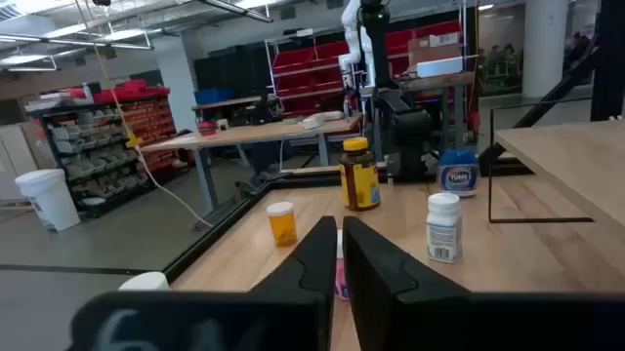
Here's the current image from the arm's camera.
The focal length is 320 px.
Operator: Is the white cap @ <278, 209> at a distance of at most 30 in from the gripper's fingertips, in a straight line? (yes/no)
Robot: yes
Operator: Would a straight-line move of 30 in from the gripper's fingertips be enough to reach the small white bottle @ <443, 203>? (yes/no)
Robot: yes
